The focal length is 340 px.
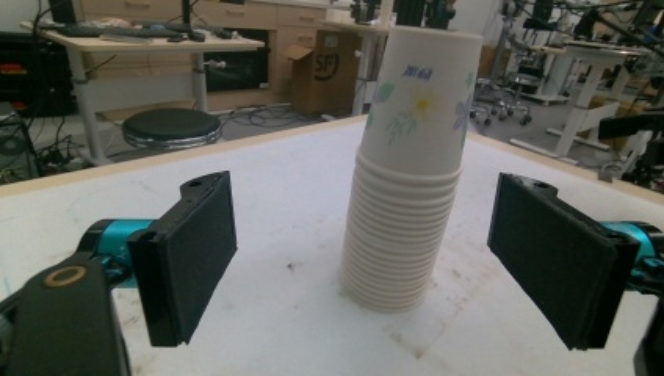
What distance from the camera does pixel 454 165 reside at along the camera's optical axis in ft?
0.695

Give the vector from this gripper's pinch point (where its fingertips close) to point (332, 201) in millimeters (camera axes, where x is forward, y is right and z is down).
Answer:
(275, -9, 8)

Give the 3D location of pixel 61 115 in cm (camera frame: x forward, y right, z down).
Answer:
(206.3, -165.5, -44.3)

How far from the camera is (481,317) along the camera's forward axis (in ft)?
0.849

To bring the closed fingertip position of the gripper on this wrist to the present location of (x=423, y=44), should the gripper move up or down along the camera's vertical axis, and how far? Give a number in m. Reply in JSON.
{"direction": "up", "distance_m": 0.083}

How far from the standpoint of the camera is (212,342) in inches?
8.53

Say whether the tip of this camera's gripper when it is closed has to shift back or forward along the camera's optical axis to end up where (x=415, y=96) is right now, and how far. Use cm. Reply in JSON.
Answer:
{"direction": "forward", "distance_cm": 7.6}

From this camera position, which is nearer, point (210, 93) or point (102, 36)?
point (102, 36)

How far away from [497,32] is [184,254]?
538.2 centimetres

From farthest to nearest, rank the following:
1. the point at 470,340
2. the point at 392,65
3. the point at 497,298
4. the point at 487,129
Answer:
1. the point at 487,129
2. the point at 497,298
3. the point at 470,340
4. the point at 392,65

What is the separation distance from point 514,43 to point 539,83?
2.065 ft

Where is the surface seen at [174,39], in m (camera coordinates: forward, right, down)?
(1.369, -0.639, -0.598)

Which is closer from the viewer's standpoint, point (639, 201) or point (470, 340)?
point (470, 340)

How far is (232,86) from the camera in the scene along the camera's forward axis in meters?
2.721

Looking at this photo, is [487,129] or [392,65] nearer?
[392,65]

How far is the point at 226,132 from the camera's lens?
2.296 meters

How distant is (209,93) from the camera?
259.9 centimetres

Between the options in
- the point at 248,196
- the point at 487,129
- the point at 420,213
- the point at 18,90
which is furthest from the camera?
the point at 487,129

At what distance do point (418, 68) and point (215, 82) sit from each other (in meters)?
2.720

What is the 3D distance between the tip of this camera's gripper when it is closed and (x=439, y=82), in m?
0.107

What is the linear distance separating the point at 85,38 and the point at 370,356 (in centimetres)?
151.1

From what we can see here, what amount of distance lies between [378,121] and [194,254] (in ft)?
0.504

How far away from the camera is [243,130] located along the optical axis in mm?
2349

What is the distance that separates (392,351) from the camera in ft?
0.735

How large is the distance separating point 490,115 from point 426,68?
3.646m

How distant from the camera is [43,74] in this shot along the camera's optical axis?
1939 millimetres

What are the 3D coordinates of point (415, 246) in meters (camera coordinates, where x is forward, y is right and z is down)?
(0.228, 0.056, 0.040)
